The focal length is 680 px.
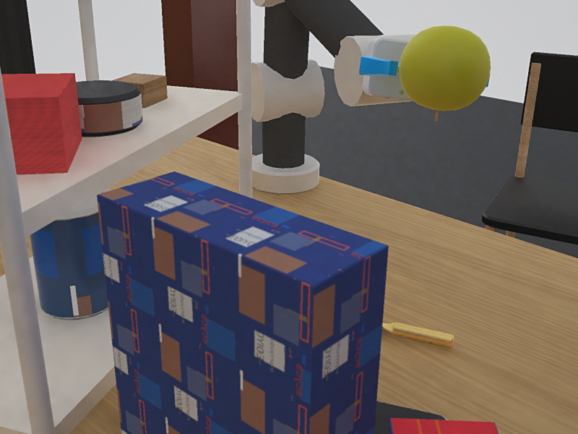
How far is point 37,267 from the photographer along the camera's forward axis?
0.633 metres

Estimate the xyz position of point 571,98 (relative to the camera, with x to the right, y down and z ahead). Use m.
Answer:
(0.844, -0.355, 2.026)

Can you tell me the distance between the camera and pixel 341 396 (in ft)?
1.172

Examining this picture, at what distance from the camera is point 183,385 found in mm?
410

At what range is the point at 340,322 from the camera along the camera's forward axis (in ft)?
1.105

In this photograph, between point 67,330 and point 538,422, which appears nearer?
point 538,422

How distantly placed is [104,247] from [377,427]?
25.5cm

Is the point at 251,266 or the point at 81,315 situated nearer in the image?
the point at 251,266

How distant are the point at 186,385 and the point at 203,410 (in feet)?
0.060

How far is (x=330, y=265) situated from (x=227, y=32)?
1.606 m

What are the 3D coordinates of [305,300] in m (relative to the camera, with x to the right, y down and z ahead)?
(0.008, 0.039, 0.317)

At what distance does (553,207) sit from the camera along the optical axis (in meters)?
1.934

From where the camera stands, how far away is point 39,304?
675mm

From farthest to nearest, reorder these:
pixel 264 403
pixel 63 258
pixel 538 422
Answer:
pixel 63 258, pixel 538 422, pixel 264 403

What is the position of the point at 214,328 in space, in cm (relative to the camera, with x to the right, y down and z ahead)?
(-4.1, 6.1, 37.2)

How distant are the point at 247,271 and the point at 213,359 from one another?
0.071 m

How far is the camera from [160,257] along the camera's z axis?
38.8cm

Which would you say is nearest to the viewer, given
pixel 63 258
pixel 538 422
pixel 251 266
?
pixel 251 266

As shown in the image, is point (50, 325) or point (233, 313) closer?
point (233, 313)

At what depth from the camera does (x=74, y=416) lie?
531mm

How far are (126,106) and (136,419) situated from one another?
280 millimetres

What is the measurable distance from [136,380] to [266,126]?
61.4cm

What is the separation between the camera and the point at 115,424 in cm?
53.8
